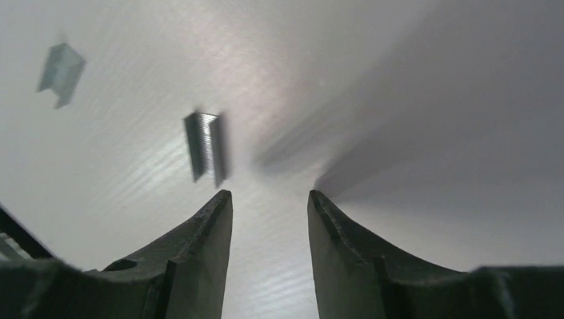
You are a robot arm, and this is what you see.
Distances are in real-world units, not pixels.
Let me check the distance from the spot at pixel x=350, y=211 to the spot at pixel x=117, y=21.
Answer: 12.7 cm
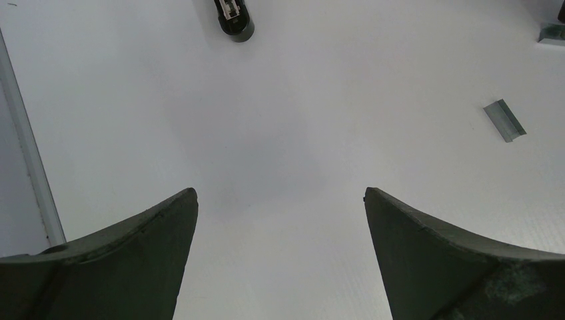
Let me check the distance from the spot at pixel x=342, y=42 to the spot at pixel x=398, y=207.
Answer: 20.0 cm
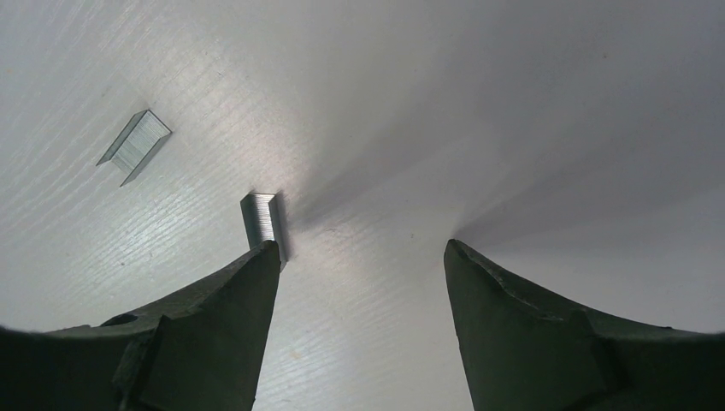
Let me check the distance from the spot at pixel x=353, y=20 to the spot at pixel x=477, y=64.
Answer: 4.2 cm
